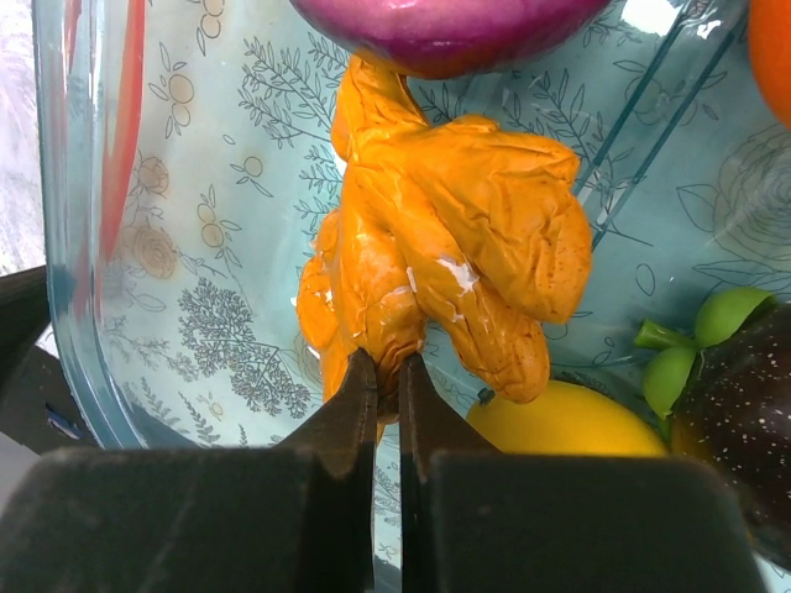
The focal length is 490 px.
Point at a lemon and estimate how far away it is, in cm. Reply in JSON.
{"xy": [572, 420], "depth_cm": 13.3}
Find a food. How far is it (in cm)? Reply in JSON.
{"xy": [460, 229], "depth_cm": 10.3}
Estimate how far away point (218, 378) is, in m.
0.255
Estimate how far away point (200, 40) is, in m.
0.182
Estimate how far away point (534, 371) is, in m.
0.105
